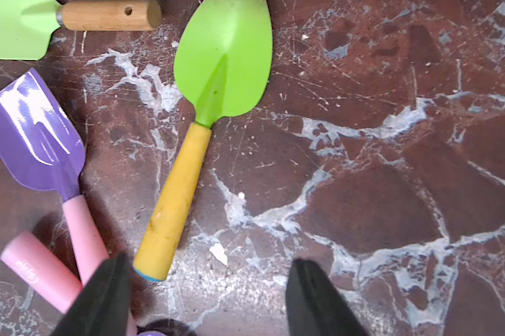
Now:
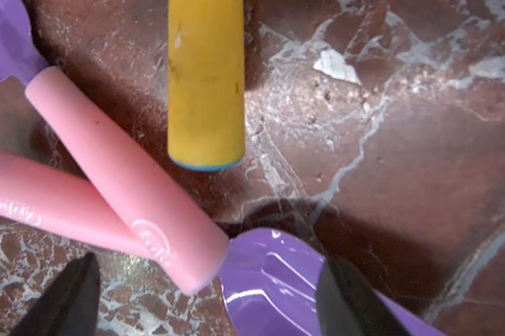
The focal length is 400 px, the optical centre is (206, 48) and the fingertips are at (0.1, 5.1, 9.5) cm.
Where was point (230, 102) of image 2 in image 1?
[169, 251]
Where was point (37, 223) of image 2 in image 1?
[34, 284]
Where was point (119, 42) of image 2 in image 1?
[122, 197]
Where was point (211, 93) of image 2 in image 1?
[164, 244]
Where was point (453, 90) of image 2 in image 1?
[264, 285]
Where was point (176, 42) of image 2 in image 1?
[157, 215]
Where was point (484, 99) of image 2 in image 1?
[276, 295]
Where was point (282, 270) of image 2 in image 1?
out of view
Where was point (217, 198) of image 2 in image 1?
[136, 306]
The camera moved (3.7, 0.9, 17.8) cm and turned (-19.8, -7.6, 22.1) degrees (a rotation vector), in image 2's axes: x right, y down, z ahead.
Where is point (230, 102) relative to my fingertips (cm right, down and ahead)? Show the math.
Match in image 1: (169, 251)
Lens distortion: small, but non-square pixels can throw off triangulation
Estimated depth: about 12.2 cm
Right of the camera: about 0.7 cm
Down from the camera: about 1.5 cm
From the fingertips = (right, down, depth) - fingertips = (0.7, 1.5, 12.2) - (0.1, 5.1, 9.5) = (0.6, -3.6, 2.7) cm
Between the fingers? no
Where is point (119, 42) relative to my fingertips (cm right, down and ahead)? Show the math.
Match in image 1: (122, 197)
Lens distortion: small, but non-square pixels can throw off triangulation
Estimated depth: about 16.5 cm
Right of the camera = (x - centre x) * depth / focal length = (119 - 206) * 16.5 / 400 = -3.6 cm
Down from the camera = (y - centre y) * depth / focal length = (42 - 48) * 16.5 / 400 = -0.2 cm
From the fingertips = (right, down, depth) - fingertips = (-3.6, -0.2, 16.5) - (0.1, 5.1, 9.5) = (-3.7, -5.3, 7.0) cm
Between the fingers? no
